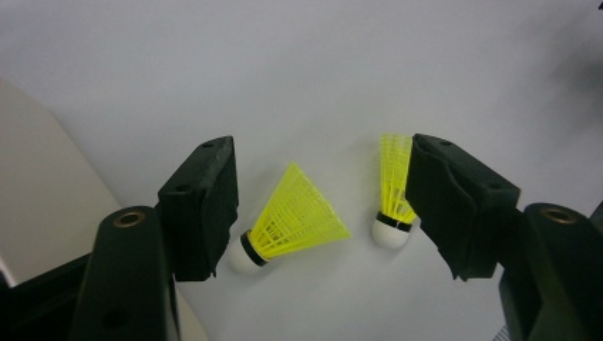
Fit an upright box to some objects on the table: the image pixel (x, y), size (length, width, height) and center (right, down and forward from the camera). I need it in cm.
1. yellow shuttlecock: [296, 216]; [7.2, 5.8, 5.0]; [-1.7, 4.3, 21.3] cm

